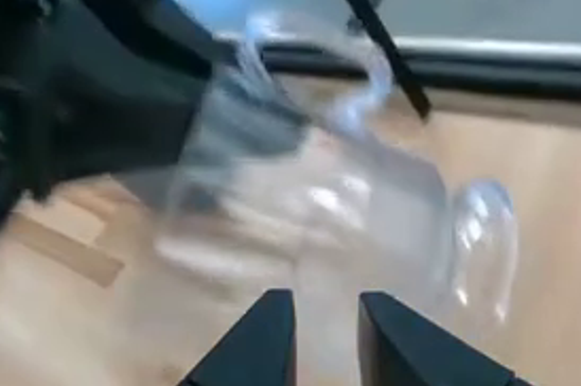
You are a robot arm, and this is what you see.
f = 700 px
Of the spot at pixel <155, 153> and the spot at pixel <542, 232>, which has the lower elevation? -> the spot at pixel <542, 232>
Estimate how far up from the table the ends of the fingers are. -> 17.9 centimeters
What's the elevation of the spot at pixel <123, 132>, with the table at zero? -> 17.1 centimeters
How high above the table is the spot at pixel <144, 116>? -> 17.2 centimeters
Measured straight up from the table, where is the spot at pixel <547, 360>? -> 0.0 centimeters
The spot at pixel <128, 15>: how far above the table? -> 18.7 centimeters
